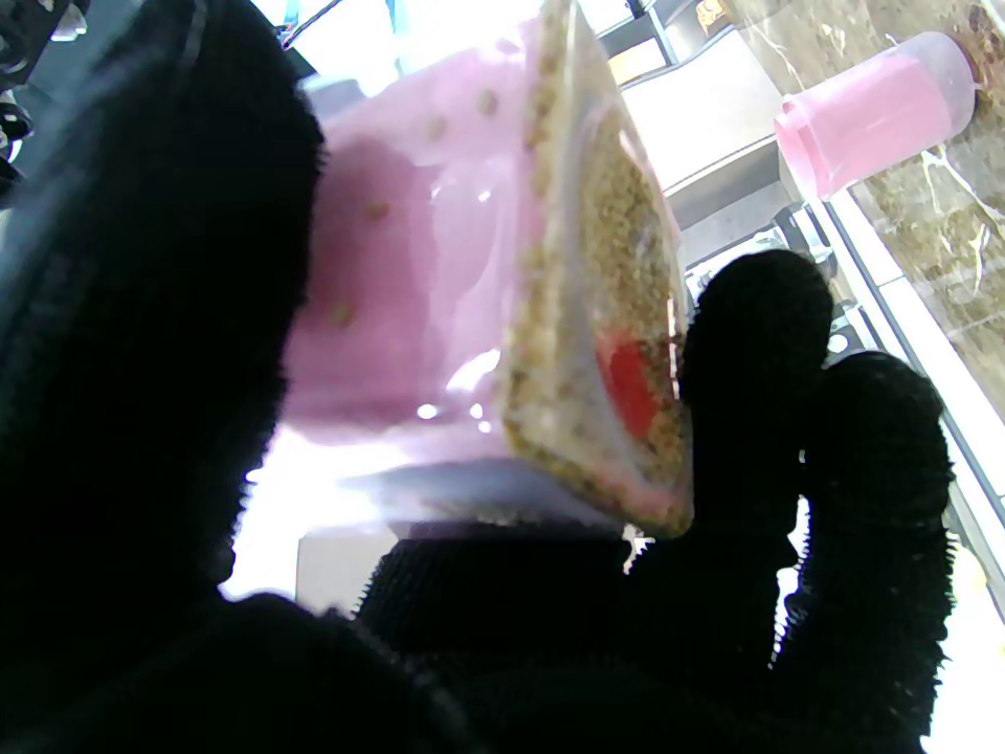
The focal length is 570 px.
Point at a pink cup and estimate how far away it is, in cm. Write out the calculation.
Pixel: (864, 122)
Edges: (854, 66), (900, 160)
Apparent size = sqrt((900 - 854)**2 + (160 - 66)**2) = 105 px
Physical size ~ 5.8 cm
Depth = focal length * physical size / apparent size = 570 * 5.8 / 105 = 31.5 cm
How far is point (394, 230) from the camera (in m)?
0.075
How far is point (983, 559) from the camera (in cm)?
48.3
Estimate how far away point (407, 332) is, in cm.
7.1
